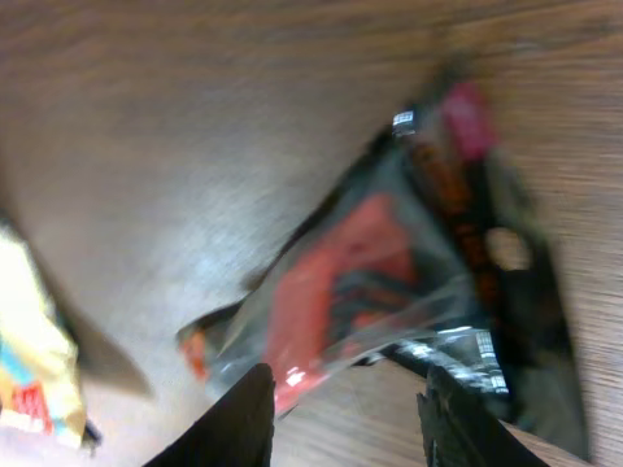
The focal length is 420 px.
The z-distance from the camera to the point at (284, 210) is 14 centimetres.
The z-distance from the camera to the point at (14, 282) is 24 centimetres.
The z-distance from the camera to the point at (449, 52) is 9 centimetres.
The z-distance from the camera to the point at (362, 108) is 11 centimetres.
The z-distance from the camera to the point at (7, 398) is 25 centimetres.
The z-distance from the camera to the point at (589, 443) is 12 centimetres.
